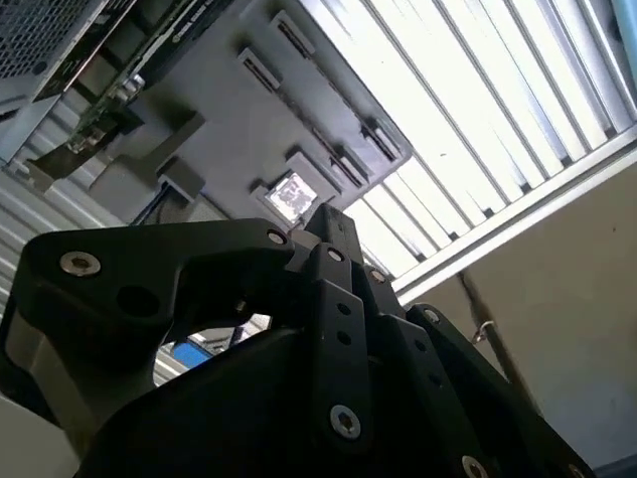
| the spot at pixel <610, 134> camera distance (millimetres) | 347 |
| distance from the spot at pixel <610, 134> to the spot at pixel <341, 434> (millimetres) | 402 |
| deeper object, the spot at pixel <142, 412> vs the spot at pixel <150, 259> | spot at pixel <150, 259> |
